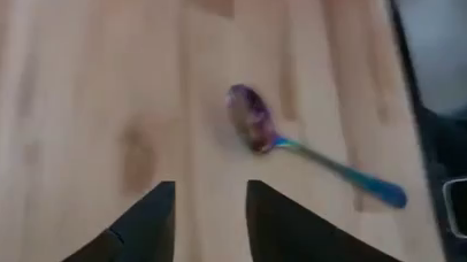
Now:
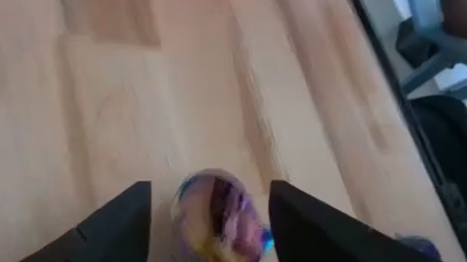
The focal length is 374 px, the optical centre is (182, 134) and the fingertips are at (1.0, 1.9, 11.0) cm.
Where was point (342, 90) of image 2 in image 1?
[361, 78]
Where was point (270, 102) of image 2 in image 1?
[301, 71]
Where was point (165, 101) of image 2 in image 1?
[231, 51]
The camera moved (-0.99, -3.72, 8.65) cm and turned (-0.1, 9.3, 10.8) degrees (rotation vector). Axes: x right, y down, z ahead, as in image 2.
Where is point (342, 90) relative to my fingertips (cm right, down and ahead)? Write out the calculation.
Same point in image 1: (361, 78)
Lens distortion: small
Corrected for the turn = (361, 78) rotated by (0.1, -9.3, -10.8) degrees = (279, 55)
Shift in x = 279 - 342 = -63 px
Pixels from centre = 279 - 182 = 97 px
Depth = (focal length * move right - pixels from centre * move ahead) / shift = (374 * (-0.99) - 97 * 8.65) / (-63) = (-370.26 - 839.05) / (-63) = -1209.31 / (-63) = 19.2 cm
Right of the camera = (x - centre x) * depth / focal length = (342 - 182) * 19.2 / 374 = 8.2 cm
Down from the camera = (y - centre y) * depth / focal length = (90 - 134) * 19.2 / 374 = -2.3 cm
Offset = (right, down, depth) - fingertips = (8.2, -2.3, 19.2) - (1.0, 1.9, 11.0) = (7.2, -4.2, 8.2) cm
Between the fingers? no
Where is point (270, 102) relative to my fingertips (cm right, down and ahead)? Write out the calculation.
Same point in image 1: (301, 71)
Lens distortion: small
Corrected for the turn = (301, 71) rotated by (0.1, -9.3, -10.8) degrees = (224, 58)
Shift in x = 224 - 270 = -46 px
Pixels from centre = 224 - 182 = 42 px
Depth = (focal length * move right - pixels from centre * move ahead) / shift = (374 * (-0.99) - 42 * 8.65) / (-46) = (-370.26 - 363.3) / (-46) = -733.56 / (-46) = 15.9 cm
Right of the camera = (x - centre x) * depth / focal length = (270 - 182) * 15.9 / 374 = 3.7 cm
Down from the camera = (y - centre y) * depth / focal length = (102 - 134) * 15.9 / 374 = -1.4 cm
Offset = (right, down, depth) - fingertips = (3.7, -1.4, 15.9) - (1.0, 1.9, 11.0) = (2.7, -3.3, 4.9) cm
Between the fingers? no
